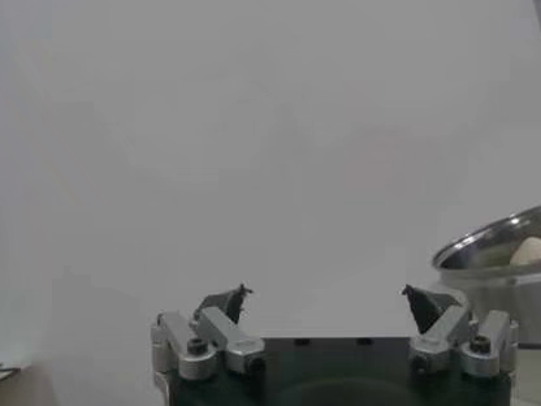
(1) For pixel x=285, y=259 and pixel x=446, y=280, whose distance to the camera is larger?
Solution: Pixel x=285, y=259.
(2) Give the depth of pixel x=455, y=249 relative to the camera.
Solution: About 50.7 cm.
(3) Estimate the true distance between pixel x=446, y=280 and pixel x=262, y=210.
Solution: About 29.7 cm.
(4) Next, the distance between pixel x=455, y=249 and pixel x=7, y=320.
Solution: About 64.3 cm.
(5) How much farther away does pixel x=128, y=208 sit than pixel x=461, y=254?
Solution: About 13.6 cm.
